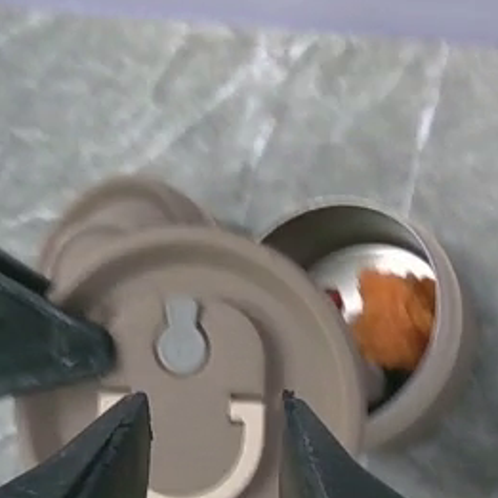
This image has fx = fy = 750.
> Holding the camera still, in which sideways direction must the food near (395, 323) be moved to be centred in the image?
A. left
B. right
A
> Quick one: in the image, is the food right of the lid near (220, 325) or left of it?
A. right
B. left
A
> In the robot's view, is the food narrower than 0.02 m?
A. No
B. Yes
A
